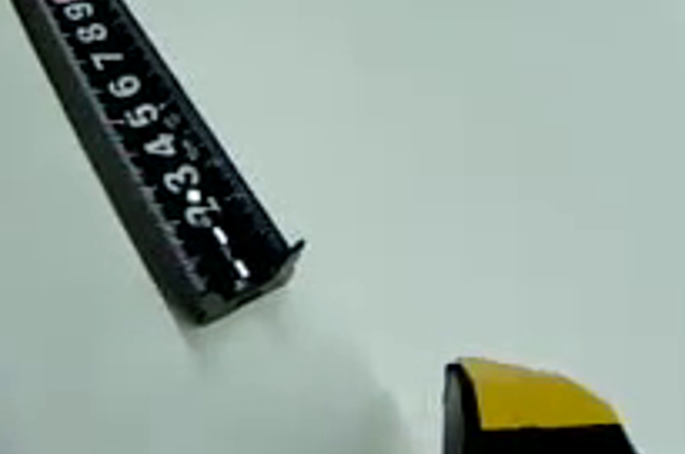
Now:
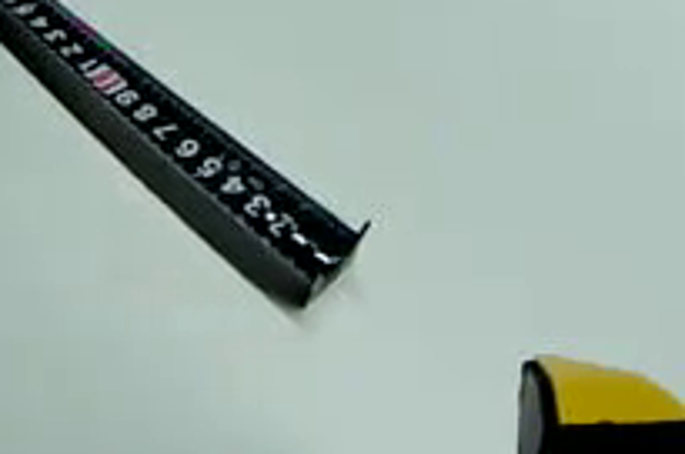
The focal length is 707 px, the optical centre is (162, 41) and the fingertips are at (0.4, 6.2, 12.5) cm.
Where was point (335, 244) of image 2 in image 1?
[260, 255]
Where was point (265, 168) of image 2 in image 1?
[206, 133]
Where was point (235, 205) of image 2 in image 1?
[153, 171]
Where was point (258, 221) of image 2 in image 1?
[174, 200]
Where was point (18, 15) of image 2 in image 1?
out of view
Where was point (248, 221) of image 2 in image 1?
[160, 197]
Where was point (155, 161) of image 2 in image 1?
[80, 93]
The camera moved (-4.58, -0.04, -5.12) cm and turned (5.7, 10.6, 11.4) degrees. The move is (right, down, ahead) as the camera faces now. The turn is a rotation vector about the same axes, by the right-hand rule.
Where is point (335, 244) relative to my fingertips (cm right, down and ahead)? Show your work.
Same point in image 1: (260, 255)
Lens distortion: small
With the camera's turn undone = (260, 255) rotated by (-5.7, -10.6, -11.4) degrees = (179, 319)
Shift in x = 179 - 335 = -156 px
Pixels from centre = 179 - 162 = 17 px
Depth = (focal length × move right - pixels from centre × move ahead) / shift = (707 × (-4.58) - 17 × (-5.12)) / (-156) = (-3238.06 - (-87.04)) / (-156) = -3151.02 / (-156) = 20.2 cm
Right of the camera ≈ 5.2 cm
Down from the camera ≈ 6.1 cm
Offset = (right, down, depth) - fingertips = (5.2, 6.1, 20.2) - (0.4, 6.2, 12.5) = (4.8, -0.1, 7.7) cm
Is that point where the fingertips would close? no
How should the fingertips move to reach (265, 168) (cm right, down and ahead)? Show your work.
Same point in image 1: (206, 133)
Lens distortion: small
With the camera's turn undone = (206, 133) rotated by (-5.7, -10.6, -11.4) degrees = (100, 208)
Shift in x = 100 - 265 = -165 px
Pixels from centre = 100 - 162 = -62 px
Depth = (focal length × move right - pixels from centre × move ahead) / shift = (707 × (-4.58) - (-62) × (-5.12)) / (-165) = (-3238.06 - 317.44) / (-165) = -3555.5 / (-165) = 21.5 cm
Right of the camera = (x - centre x) × depth / focal length = (265 - 162) × 21.5 / 707 = 3.1 cm
Down from the camera = (y - centre y) × depth / focal length = (168 - 41) × 21.5 / 707 = 3.9 cm
Offset = (right, down, depth) - fingertips = (3.1, 3.9, 21.5) - (0.4, 6.2, 12.5) = (2.7, -2.3, 9.0) cm
Is that point where the fingertips would close? no
